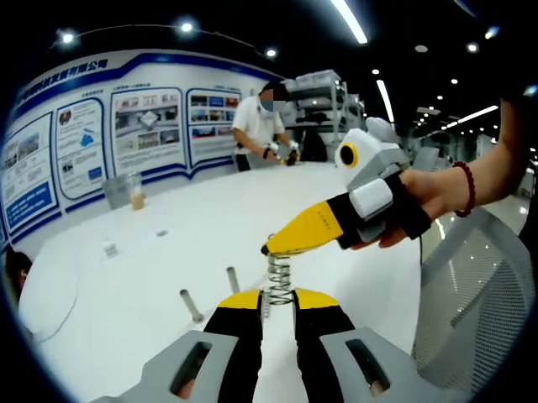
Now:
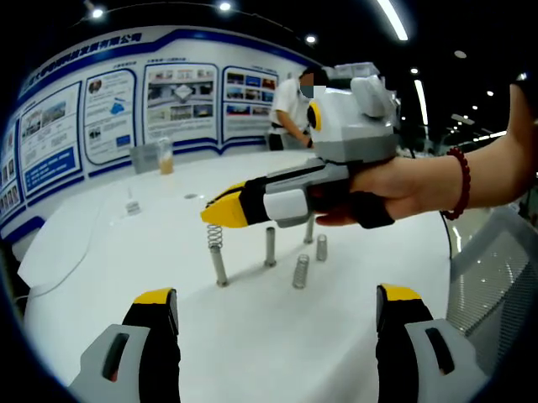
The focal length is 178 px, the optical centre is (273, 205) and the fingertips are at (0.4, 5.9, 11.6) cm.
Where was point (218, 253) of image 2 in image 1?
[188, 296]
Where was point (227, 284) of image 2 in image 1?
[202, 319]
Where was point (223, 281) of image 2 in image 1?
[198, 318]
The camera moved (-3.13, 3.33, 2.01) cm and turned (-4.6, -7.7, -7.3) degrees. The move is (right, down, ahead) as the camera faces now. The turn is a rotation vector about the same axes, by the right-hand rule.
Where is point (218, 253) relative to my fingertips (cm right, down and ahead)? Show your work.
Same point in image 1: (188, 296)
Lens distortion: too large to triangulate
Depth by eye ≈ 18.0 cm
Right of the camera ≈ -5.8 cm
Down from the camera ≈ 5.1 cm
From the fingertips = (right, down, depth) - fingertips = (-5.8, 5.1, 18.0) - (0.4, 5.9, 11.6) = (-6.2, -0.8, 6.4) cm
If I closed now, would that point be between the fingertips? no
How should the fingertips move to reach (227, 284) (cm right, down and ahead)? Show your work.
Same point in image 1: (202, 319)
Lens distortion: too large to triangulate
Depth by eye ≈ 20.4 cm
Right of the camera ≈ -5.8 cm
Down from the camera ≈ 9.9 cm
From the fingertips = (right, down, depth) - fingertips = (-5.8, 9.9, 20.4) - (0.4, 5.9, 11.6) = (-6.2, 4.0, 8.8) cm
If I closed now, would that point be between the fingertips? no
